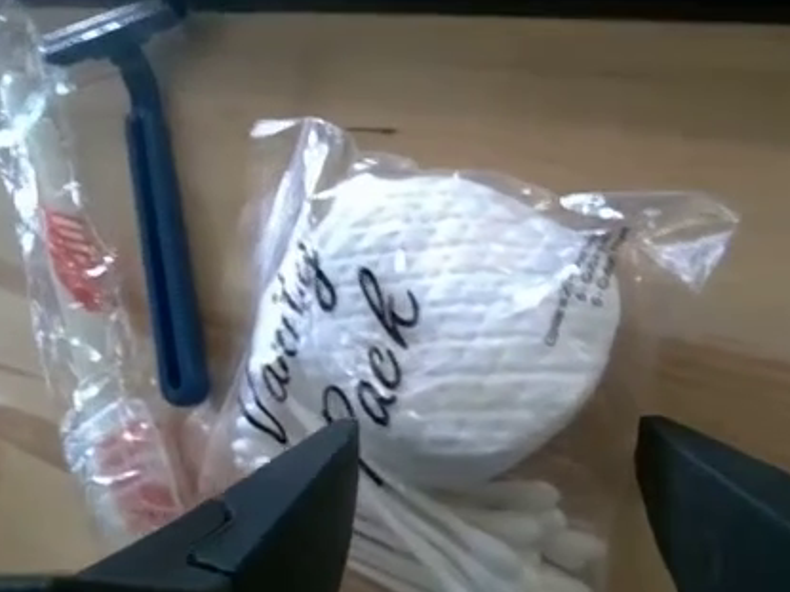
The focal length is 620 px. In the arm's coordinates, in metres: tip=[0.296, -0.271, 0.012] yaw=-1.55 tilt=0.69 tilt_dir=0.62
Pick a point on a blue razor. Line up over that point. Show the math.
Blue razor: pixel (157, 219)
Where the gripper would land: (510, 437)
Gap right in the image ≈ -0.096 m
Gap up in the image ≈ 0.058 m
Image right, in the arm's axes = (cos(yaw), sin(yaw)) = (cos(-1.55), sin(-1.55)) = (0.021, -1.000)
Image up, in the arm's axes = (-sin(yaw), cos(yaw)) = (1.000, 0.021)
Move = gap right × image right + gap up × image up = -0.096 × (0.021, -1.000) + 0.058 × (1.000, 0.021) = (0.056, 0.097) m
Goal = tip + move = (0.296, -0.271) + (0.056, 0.097) = (0.352, -0.174) m
Length of the move = √(0.056² + 0.097²) = 0.112 m
Lined up before moving (within 0.02 m)? 0.112 ≥ 0.02, so no
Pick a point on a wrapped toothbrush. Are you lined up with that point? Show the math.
Wrapped toothbrush: pixel (67, 296)
Where the gripper would land: (510, 437)
Gap right in the image ≈ -0.123 m
Gap up in the image ≈ 0.040 m
Image right, in the arm's axes = (cos(yaw), sin(yaw)) = (cos(-1.55), sin(-1.55)) = (0.021, -1.000)
Image up, in the arm's axes = (-sin(yaw), cos(yaw)) = (1.000, 0.021)
Move = gap right × image right + gap up × image up = -0.123 × (0.021, -1.000) + 0.040 × (1.000, 0.021) = (0.037, 0.124) m
Goal = tip + move = (0.296, -0.271) + (0.037, 0.124) = (0.333, -0.147) m
Length of the move = √(0.037² + 0.124²) = 0.129 m
Lined up (within 0.02 m)? 0.129 ≥ 0.02, so no
